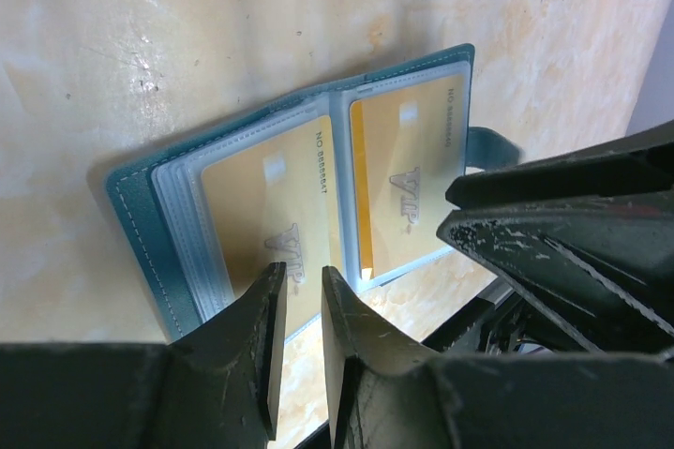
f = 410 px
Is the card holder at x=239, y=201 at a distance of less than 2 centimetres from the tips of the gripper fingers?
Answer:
no
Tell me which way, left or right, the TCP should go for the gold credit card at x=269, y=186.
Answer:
left
